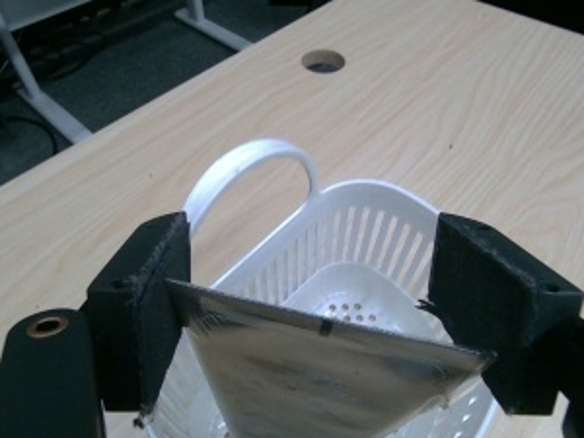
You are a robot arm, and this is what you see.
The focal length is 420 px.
Estimate the camera's range to the spot at pixel <170, 291>. I need it in cm.
Answer: Approximately 8.1 cm
what is distance of the spot at pixel <22, 135> to the camera
I need it in cm.
Answer: Approximately 138.3 cm
What is the distance between the camera and the spot at pixel <522, 396> (cm)?
Answer: Approximately 7.4 cm
Quick one: depth of the spot at pixel <20, 289> (cm)?
Answer: Approximately 29.3 cm
Distance of the spot at pixel <328, 335> from the lens (cm)?
Answer: Approximately 6.9 cm
How far away does the spot at pixel <244, 26> sit from the point where this was shot (cm)?
Answer: Approximately 184.6 cm
i need the depth for the spot at pixel <329, 308>
I need it in cm.
Answer: Approximately 28.8 cm
